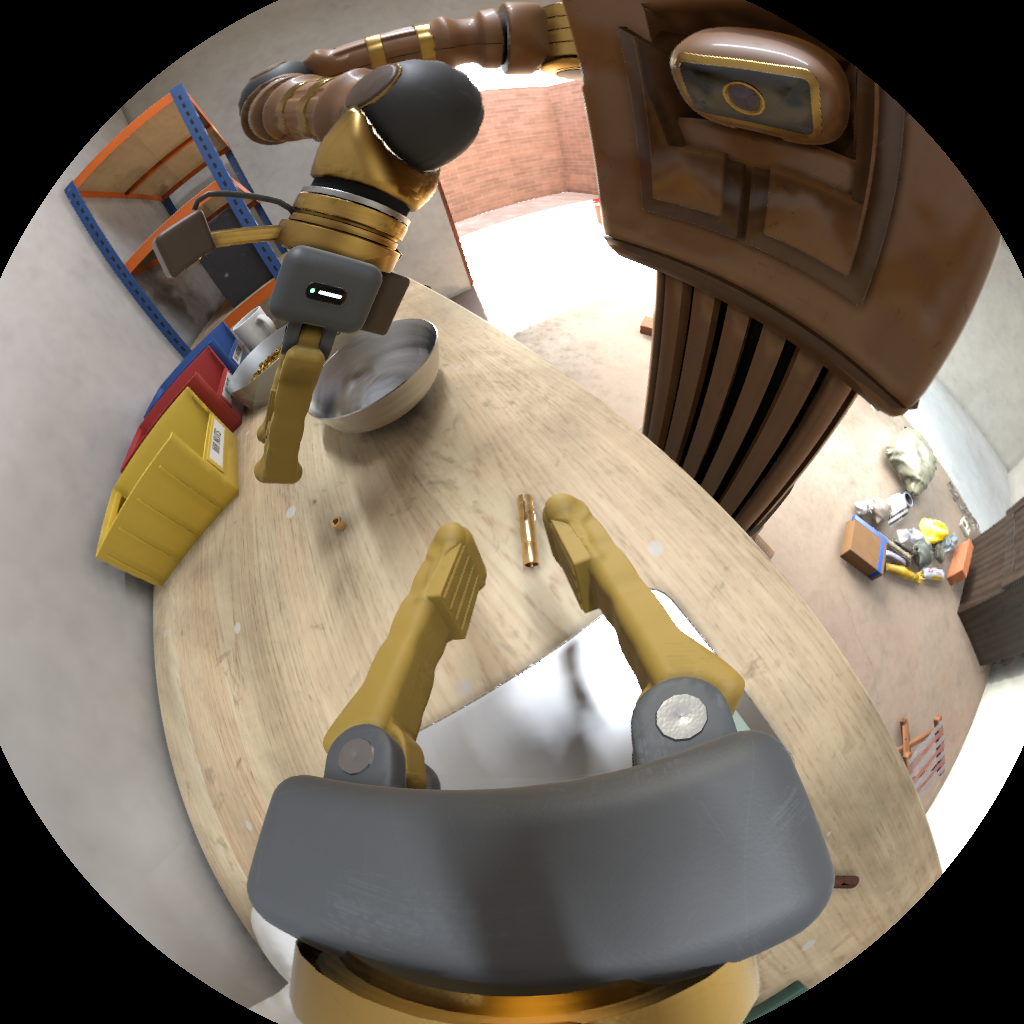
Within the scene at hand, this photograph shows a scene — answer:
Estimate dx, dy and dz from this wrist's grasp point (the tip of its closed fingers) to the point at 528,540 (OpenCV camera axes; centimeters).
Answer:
(1.0, 0.7, 8.2)

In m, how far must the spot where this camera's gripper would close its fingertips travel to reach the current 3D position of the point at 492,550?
0.10

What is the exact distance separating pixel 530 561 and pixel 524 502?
0.05 metres

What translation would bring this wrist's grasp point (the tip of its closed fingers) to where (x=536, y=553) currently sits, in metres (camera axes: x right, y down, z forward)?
(0.015, 0.015, 0.079)

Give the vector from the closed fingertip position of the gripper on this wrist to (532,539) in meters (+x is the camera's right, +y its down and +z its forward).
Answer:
(0.013, 0.006, 0.082)

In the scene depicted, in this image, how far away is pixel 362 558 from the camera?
0.25 metres

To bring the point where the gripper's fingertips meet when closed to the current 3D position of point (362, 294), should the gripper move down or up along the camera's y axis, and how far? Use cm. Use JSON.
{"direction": "up", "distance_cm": 10.6}

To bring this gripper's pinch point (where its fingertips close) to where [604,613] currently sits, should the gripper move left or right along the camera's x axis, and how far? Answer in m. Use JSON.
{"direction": "right", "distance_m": 0.027}

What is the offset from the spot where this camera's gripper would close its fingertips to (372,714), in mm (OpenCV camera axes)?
(-33, 36, -70)

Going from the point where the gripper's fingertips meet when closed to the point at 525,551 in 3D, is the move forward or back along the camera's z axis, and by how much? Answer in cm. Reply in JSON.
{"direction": "forward", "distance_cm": 7.9}

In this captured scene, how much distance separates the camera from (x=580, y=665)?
0.17 metres

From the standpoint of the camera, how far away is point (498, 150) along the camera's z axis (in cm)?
277.2

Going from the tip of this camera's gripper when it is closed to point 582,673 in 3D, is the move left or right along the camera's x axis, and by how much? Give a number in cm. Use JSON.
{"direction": "right", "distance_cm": 3.8}

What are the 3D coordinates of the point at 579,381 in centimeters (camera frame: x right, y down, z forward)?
(29.8, -57.6, 140.2)

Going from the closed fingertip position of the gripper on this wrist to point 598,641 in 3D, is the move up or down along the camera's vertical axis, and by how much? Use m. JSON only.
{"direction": "down", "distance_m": 0.059}

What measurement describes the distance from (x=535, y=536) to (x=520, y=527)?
0.01 m

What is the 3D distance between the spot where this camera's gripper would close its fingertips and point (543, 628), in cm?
9.0

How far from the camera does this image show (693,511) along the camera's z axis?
8.38 inches

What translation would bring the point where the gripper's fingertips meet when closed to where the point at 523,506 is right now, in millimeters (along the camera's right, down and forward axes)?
(7, -15, 94)
